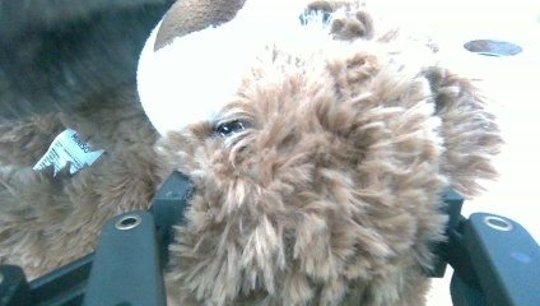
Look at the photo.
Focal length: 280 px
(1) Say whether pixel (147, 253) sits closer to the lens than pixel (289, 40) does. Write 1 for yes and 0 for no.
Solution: 1
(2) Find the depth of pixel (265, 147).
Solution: Approximately 7.0 cm
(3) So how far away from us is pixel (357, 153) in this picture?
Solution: Approximately 6.8 cm
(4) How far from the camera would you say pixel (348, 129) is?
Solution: Approximately 6.9 cm
